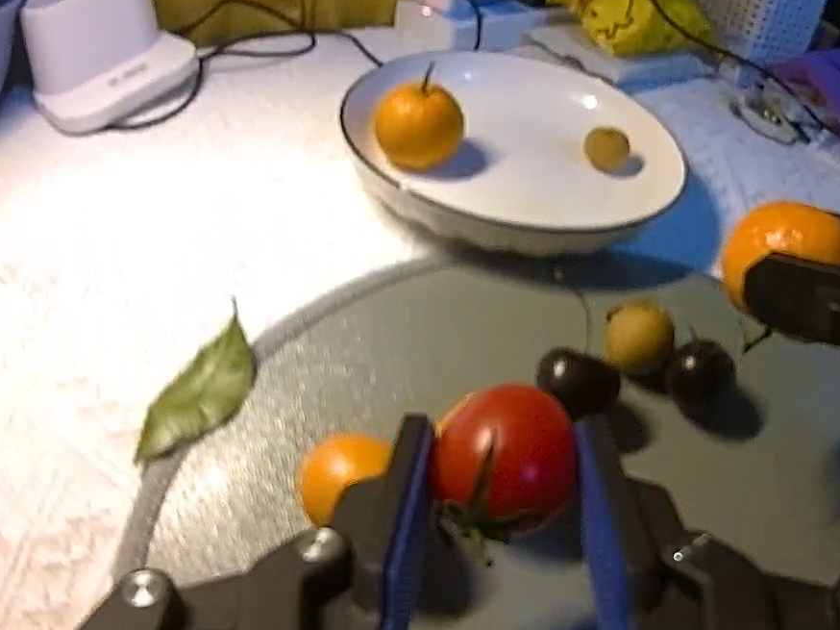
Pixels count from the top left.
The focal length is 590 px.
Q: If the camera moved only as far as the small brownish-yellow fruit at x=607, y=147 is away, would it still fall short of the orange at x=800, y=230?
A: no
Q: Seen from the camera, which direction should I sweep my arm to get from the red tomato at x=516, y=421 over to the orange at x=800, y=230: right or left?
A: right
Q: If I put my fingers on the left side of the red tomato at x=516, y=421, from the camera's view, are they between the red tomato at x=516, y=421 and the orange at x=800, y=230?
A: no
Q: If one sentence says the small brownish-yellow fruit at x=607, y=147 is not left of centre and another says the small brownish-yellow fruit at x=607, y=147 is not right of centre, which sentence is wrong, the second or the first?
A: the second
